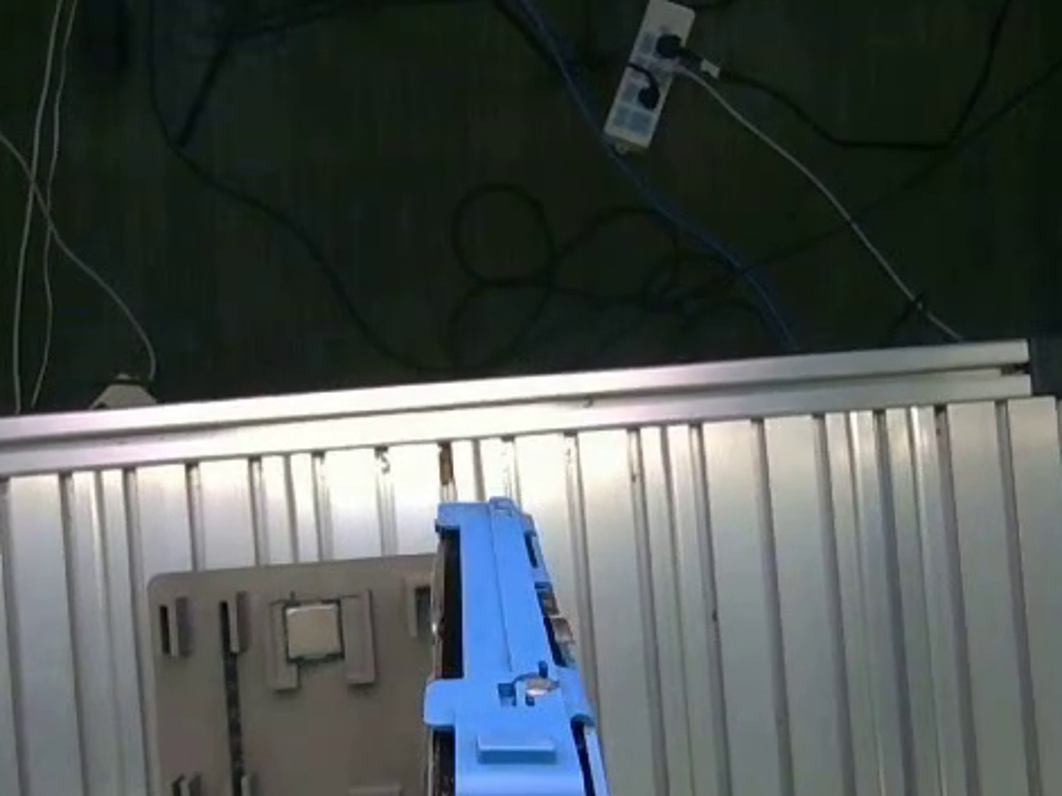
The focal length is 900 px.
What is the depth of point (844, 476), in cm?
57.1
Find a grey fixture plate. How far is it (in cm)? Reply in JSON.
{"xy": [240, 745], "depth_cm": 54.8}
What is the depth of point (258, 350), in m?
1.403
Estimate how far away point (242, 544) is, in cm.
56.4
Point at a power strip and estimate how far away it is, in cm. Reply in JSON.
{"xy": [645, 104], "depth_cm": 140.6}
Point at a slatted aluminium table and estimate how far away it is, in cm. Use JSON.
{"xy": [815, 655], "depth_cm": 56.8}
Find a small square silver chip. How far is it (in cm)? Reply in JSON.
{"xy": [314, 628], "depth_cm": 54.6}
